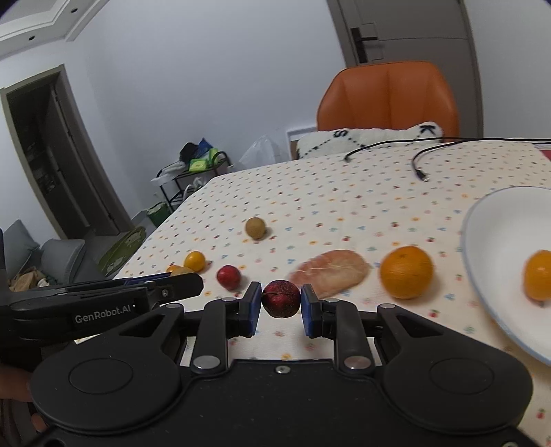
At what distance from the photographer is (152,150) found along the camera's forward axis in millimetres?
2067

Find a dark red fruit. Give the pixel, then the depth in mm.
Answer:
(281, 297), 124 mm

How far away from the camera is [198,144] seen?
75.52 inches

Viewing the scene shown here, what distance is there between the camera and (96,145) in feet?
6.61

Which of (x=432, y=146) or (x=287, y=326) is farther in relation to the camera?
(x=432, y=146)

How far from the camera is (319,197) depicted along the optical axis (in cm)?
35.9

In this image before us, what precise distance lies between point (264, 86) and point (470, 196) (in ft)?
5.27

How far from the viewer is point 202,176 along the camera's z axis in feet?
6.06

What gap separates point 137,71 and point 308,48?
4.685ft

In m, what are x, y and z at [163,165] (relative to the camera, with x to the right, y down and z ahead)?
(-1.092, -0.568, 2.131)

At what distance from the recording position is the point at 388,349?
0.07 meters

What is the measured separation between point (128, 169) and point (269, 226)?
101.48 inches

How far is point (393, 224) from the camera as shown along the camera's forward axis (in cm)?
26.2

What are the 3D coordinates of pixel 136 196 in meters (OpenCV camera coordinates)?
(-1.592, -0.334, 2.469)

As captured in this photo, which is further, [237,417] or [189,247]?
[189,247]

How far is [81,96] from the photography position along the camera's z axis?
68.31 inches

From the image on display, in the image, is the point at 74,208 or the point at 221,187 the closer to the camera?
the point at 221,187

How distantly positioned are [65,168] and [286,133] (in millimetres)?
2641
